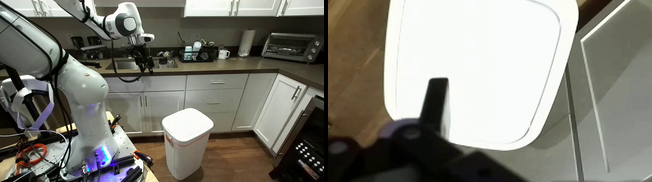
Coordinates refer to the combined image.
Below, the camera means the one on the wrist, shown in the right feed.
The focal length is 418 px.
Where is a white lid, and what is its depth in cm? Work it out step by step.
Pixel: (478, 58)
Edge pixels: (387, 33), (564, 64)
Size in pixels = √((564 - 387)² + (64 - 33)²) = 180 px
Real size ≈ 31.2 cm
Depth = focal length · real size / size in pixels = 418 · 31.2 / 180 = 72.5 cm
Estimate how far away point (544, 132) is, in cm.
103.2
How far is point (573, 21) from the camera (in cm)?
67.7
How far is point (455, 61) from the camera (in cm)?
74.4
